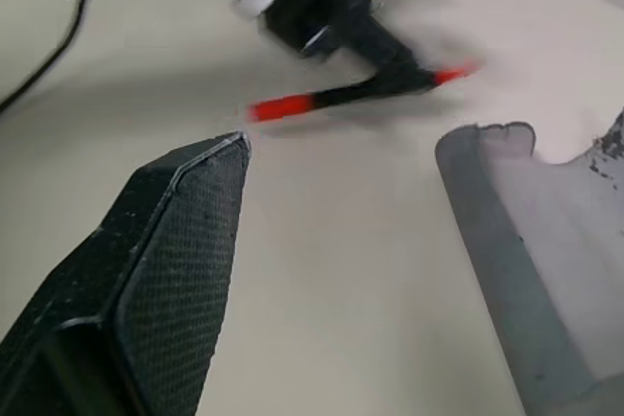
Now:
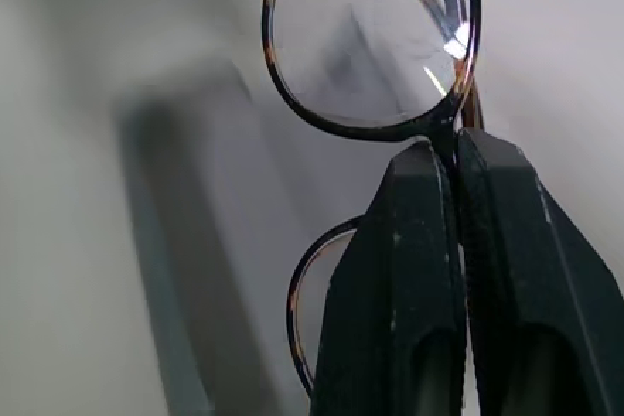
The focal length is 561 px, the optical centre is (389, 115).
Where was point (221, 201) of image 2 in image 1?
[245, 186]
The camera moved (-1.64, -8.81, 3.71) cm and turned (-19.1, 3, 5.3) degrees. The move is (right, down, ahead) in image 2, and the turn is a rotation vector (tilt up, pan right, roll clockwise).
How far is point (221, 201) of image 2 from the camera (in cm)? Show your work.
Match in image 1: (245, 186)
Lens distortion: small
With the camera's turn undone = (245, 186) rotated by (19.1, -3, -5.3) degrees = (210, 12)
Shift in y = 12 - 201 = -189 px
Pixels from centre = 12 - 115 = -103 px
Depth = (focal length * move down - pixels from centre * move ahead) / shift = (561 * (-8.81) - (-103) * 3.71) / (-189) = (-4942.41 - (-382.13)) / (-189) = -4560.28 / (-189) = 24.1 cm
